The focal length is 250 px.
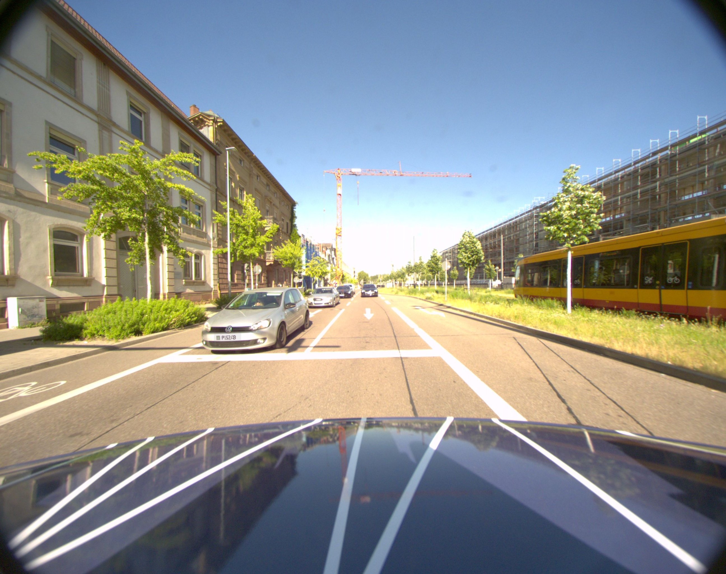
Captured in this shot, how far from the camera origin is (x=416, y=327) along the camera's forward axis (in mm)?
8827

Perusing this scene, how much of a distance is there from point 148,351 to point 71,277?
7.89 meters

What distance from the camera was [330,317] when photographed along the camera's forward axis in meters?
12.8

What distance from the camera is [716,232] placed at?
24.4ft

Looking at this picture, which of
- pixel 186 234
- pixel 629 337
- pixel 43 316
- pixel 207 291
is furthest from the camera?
pixel 207 291

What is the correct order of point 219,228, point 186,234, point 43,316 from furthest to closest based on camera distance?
point 219,228, point 186,234, point 43,316

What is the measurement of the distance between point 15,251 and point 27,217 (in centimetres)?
132

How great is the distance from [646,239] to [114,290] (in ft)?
74.0

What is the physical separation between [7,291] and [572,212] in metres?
19.8

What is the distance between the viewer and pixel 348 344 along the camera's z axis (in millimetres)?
6670

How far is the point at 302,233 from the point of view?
4127 cm

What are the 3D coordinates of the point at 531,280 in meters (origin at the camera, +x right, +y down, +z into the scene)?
(10.81, -0.61, 16.48)

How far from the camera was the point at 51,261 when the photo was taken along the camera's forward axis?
9.83 meters

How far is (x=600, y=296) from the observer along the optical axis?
37.2 ft

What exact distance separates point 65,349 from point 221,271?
15.4 m

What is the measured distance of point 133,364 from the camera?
5.68 meters

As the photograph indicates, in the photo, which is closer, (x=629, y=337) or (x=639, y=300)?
(x=629, y=337)

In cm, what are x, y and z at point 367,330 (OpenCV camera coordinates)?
(9, 141, 883)

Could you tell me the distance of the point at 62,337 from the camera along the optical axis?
703cm

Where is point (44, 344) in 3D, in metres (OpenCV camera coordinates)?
(-8.85, 1.51, 7.05)

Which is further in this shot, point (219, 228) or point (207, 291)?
point (219, 228)

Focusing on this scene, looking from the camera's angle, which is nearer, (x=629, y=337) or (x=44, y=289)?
(x=629, y=337)

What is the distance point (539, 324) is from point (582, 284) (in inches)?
282
